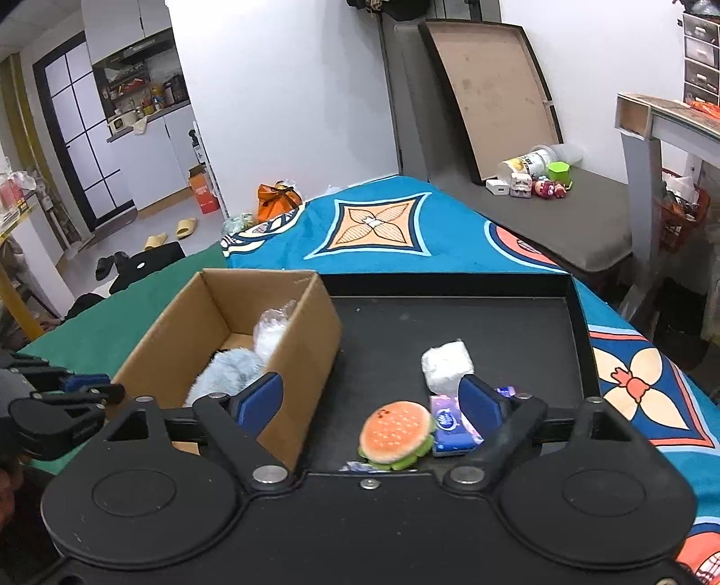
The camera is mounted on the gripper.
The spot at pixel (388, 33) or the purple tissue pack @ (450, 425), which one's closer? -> That would be the purple tissue pack @ (450, 425).
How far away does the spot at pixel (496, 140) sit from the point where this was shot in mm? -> The depth is 685 mm.
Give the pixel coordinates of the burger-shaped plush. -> (393, 434)
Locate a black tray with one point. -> (450, 323)
